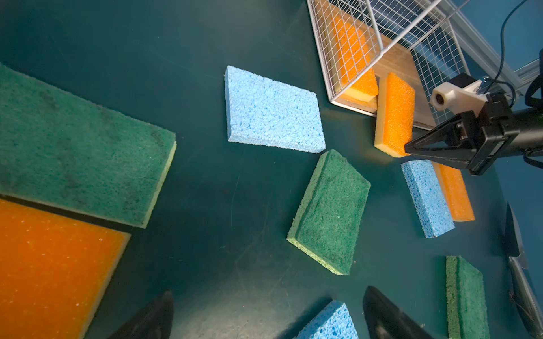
does the spot at (x=320, y=201) sit closer to the lens than the spot at (x=435, y=220) does
Yes or no? Yes
does the spot at (x=486, y=295) sit closer to the lens than the spot at (x=234, y=241) does
Yes or no? No
does the spot at (x=315, y=52) sit closer to the lens than the spot at (x=173, y=204) does
Yes or no? No
depth from camera for the spot at (x=395, y=270) I'd estimate 24.7 cm.
